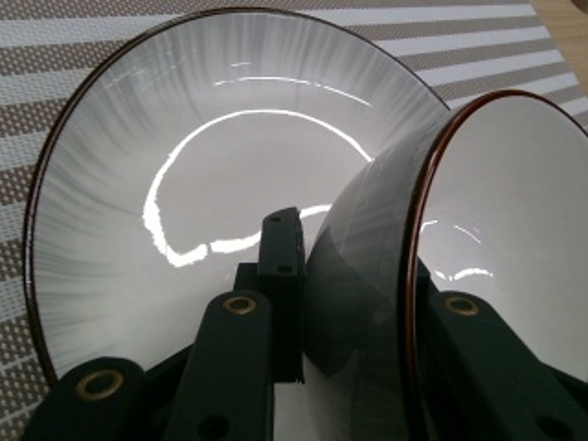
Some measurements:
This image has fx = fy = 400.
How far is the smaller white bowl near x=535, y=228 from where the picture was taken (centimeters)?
17.2
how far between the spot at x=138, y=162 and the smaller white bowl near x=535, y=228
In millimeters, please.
163
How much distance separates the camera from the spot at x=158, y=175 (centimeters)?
13.7
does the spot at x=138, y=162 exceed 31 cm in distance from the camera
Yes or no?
no
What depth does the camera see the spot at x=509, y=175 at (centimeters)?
16.4
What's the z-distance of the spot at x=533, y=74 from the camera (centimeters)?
29.3
